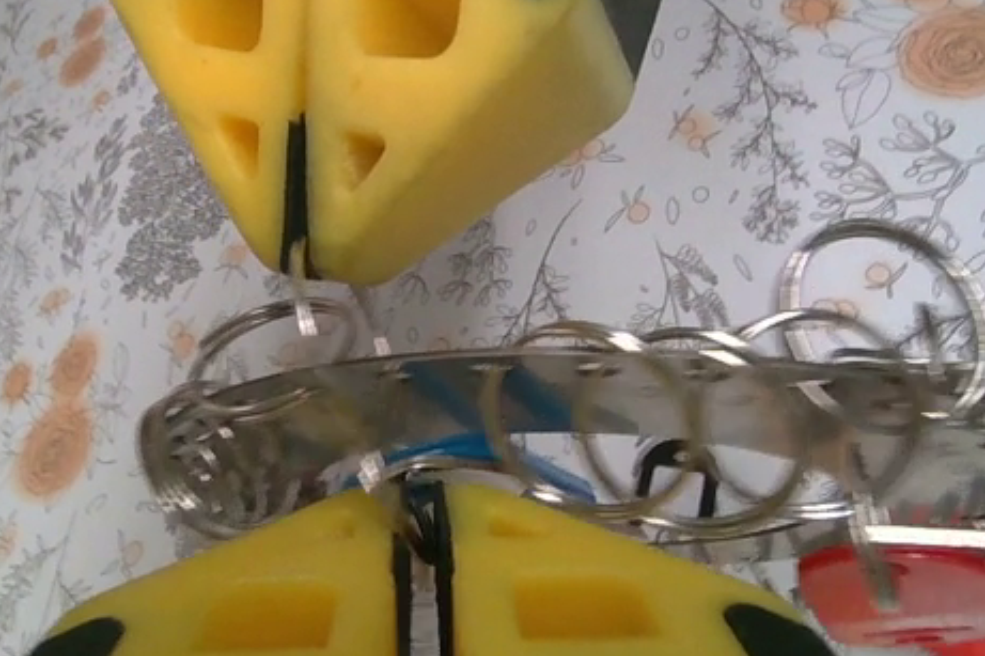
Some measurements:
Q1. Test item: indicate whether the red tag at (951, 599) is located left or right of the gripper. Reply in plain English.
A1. Going by the photo, right.

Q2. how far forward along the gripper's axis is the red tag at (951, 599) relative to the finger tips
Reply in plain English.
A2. Roughly 4.5 centimetres.

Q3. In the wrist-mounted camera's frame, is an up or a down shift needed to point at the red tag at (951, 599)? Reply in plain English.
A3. Down, in the image.

